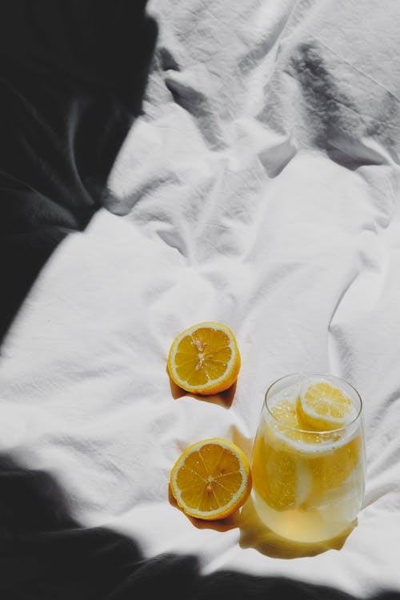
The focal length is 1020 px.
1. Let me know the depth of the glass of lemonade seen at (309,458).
69.1 cm
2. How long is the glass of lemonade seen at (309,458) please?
11.8 cm
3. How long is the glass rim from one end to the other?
6.8 cm
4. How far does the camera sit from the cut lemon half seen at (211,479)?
76.5 cm
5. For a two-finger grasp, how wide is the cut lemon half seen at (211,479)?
6.0 cm
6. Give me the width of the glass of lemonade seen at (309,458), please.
7.9 cm
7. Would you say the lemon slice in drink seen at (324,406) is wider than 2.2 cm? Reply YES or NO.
YES
